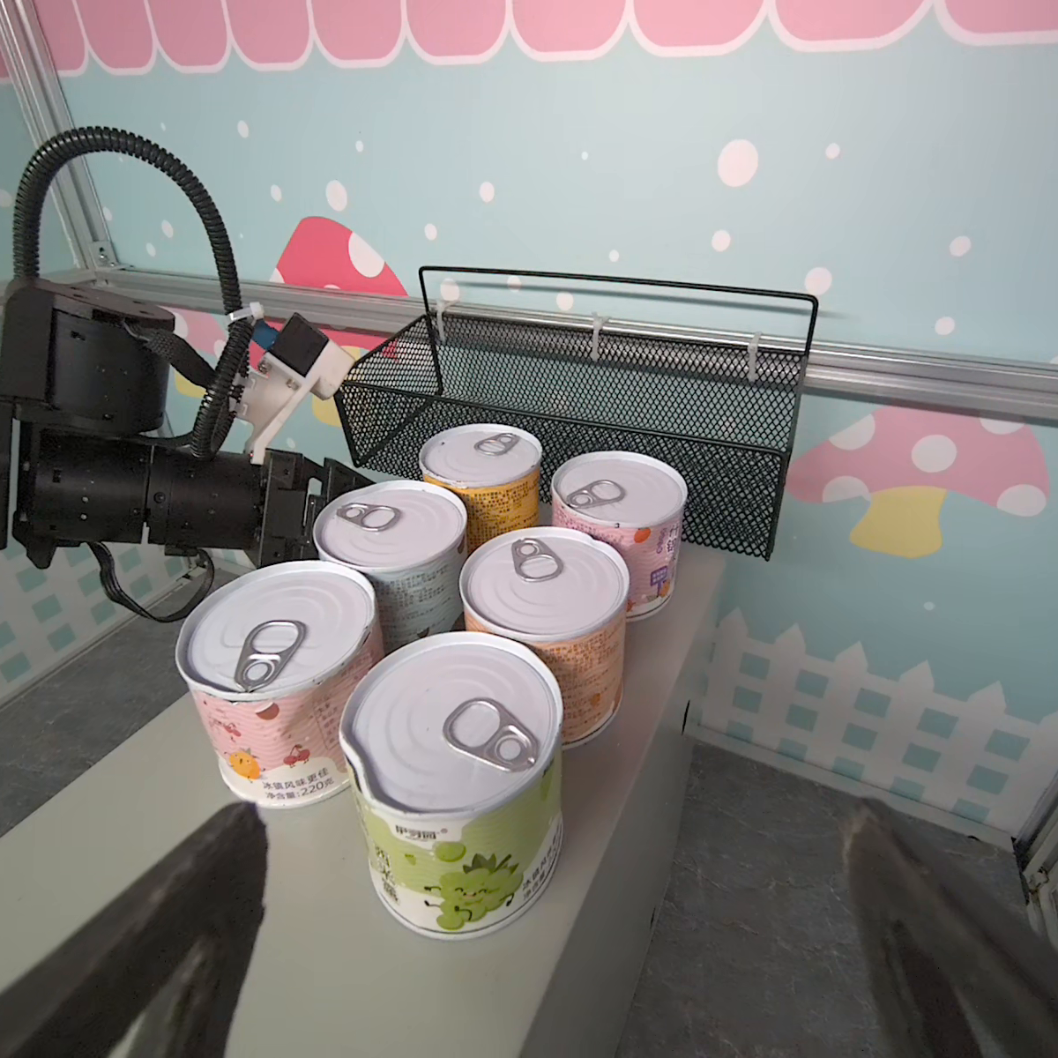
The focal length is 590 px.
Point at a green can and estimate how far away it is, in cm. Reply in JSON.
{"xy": [453, 714], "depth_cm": 20.2}
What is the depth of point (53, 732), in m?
0.694
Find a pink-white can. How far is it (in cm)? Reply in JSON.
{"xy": [617, 494], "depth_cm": 32.4}
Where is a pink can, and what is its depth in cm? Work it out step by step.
Pixel: (277, 648)
Edge pixels: (253, 571), (339, 790)
Apparent size = √((339 - 253)² + (790 - 571)²) = 235 px
Real size ≈ 9.6 cm
Distance from the camera = focal length × real size / apparent size = 590 × 9.6 / 235 = 24.1 cm
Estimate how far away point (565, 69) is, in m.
0.494
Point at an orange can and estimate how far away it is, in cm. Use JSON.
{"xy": [482, 460], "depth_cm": 35.3}
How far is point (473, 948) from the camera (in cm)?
19.9
